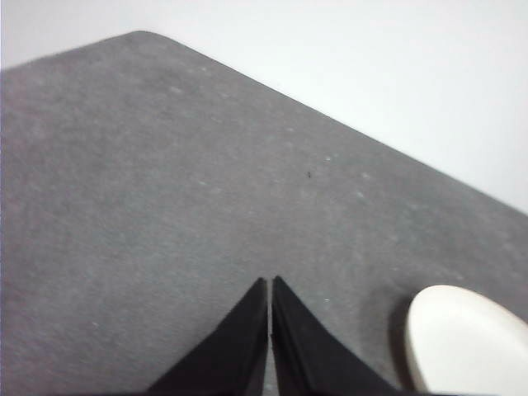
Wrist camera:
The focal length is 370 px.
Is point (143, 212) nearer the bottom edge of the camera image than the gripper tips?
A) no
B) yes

A

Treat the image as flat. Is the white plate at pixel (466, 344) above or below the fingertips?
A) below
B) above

A

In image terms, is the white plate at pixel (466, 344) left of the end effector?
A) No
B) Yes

A

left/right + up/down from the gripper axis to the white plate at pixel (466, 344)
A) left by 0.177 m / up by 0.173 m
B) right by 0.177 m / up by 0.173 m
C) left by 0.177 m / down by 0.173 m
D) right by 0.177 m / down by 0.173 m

D

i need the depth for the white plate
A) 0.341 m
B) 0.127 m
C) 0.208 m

A

